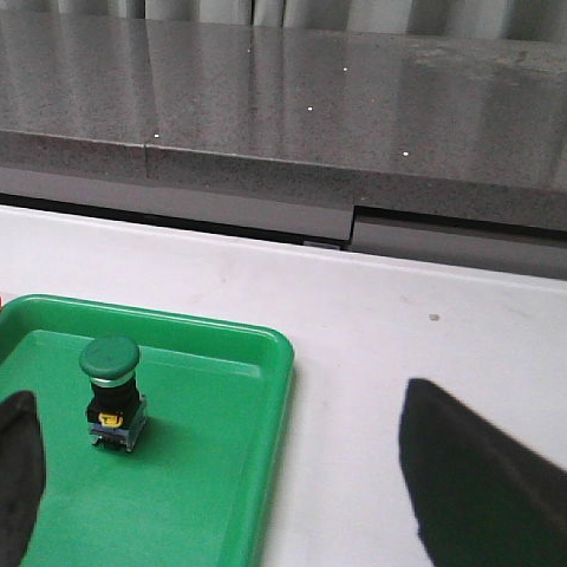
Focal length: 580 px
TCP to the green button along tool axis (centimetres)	23.2
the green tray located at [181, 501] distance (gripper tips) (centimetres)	28.2
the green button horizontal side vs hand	left
